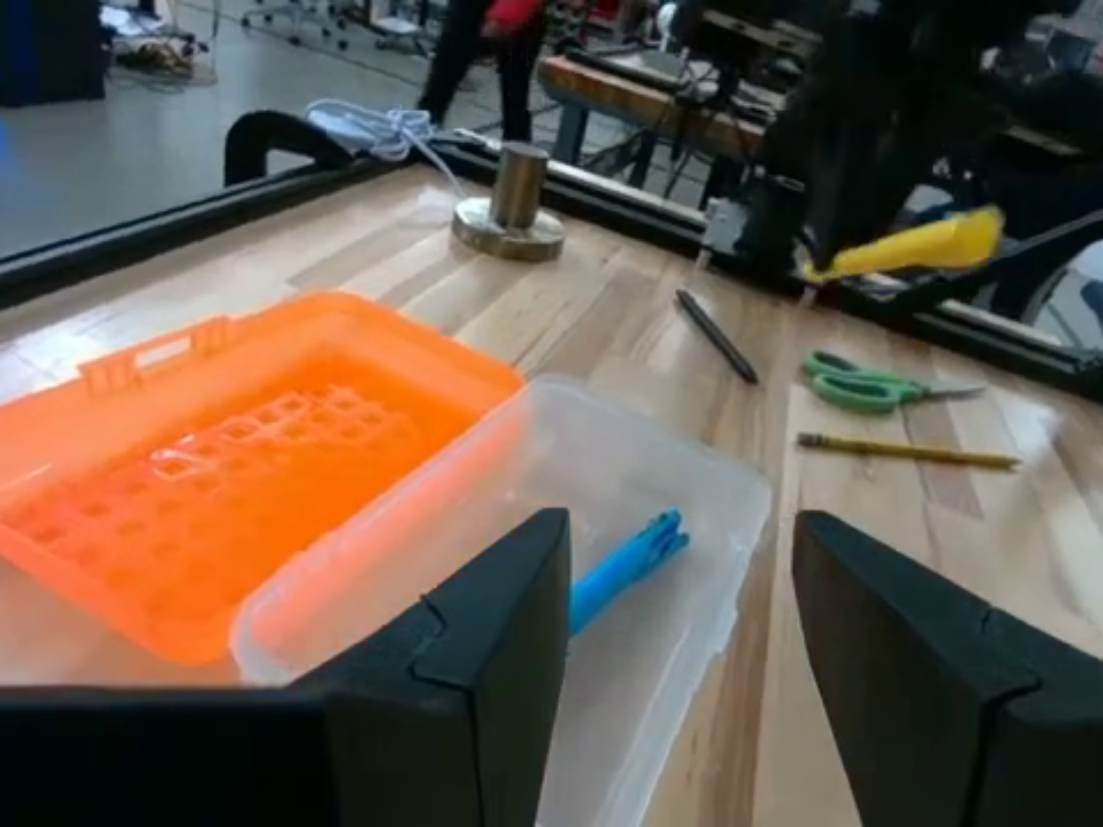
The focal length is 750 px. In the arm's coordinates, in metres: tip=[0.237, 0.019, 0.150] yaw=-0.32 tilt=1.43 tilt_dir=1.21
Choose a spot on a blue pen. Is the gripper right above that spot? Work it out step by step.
Blue pen: at (626, 566)
Spot straight below the gripper: below the image
Offset right in the image ≈ 0.027 m
Offset up in the image ≈ 0.165 m
Image right, in the arm's axes = (cos(yaw), sin(yaw)) = (cos(-0.32), sin(-0.32)) = (0.949, -0.315)
Image up, in the arm's axes = (-sin(yaw), cos(yaw)) = (0.315, 0.949)
Move = offset right * image right + offset up * image up = 0.027 * (0.949, -0.315) + 0.165 * (0.315, 0.949) = (0.078, 0.148) m
Target = tip + move = (0.237, 0.019) + (0.078, 0.148) = (0.315, 0.167) m
Distance to move = sqrt(0.078^2 + 0.148^2) = 0.167 m
Lined up (within 0.02 m)? 0.167 >= 0.02, so no
